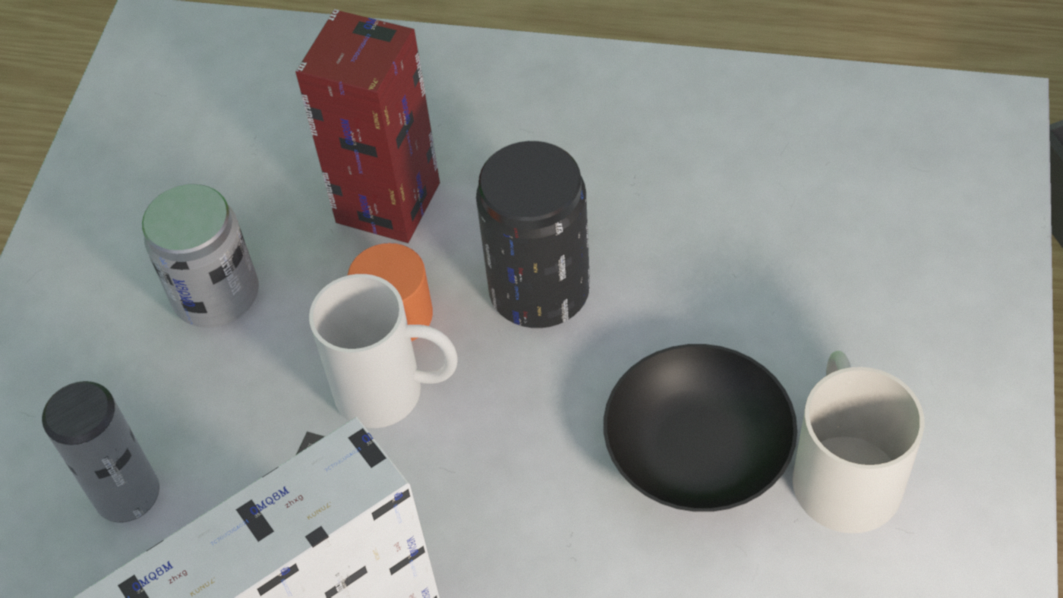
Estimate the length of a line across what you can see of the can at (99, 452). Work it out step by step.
Real size ≈ 5.3 cm
Edges: (70, 471), (132, 432)
Apparent size = √((132 - 70)² + (471 - 432)²) = 73 px
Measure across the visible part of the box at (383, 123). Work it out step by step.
Real size ≈ 10.0 cm
Edges: (312, 136), (428, 116)
Apparent size = √((428 - 312)² + (136 - 116)²) = 118 px
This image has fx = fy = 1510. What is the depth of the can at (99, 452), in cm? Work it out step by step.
Depth = focal length · real size / apparent size = 1510 · 5.3 / 73 = 109.6 cm
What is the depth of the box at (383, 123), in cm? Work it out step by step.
Depth = focal length · real size / apparent size = 1510 · 10.0 / 118 = 128.0 cm
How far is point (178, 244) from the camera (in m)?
1.204
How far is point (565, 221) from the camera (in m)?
1.165
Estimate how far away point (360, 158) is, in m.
1.250
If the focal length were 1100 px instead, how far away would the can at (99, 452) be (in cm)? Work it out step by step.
Depth = focal length · real size / apparent size = 1100 · 5.3 / 73 = 79.9 cm
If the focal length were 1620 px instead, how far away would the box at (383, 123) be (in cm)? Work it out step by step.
Depth = focal length · real size / apparent size = 1620 · 10.0 / 118 = 137.3 cm
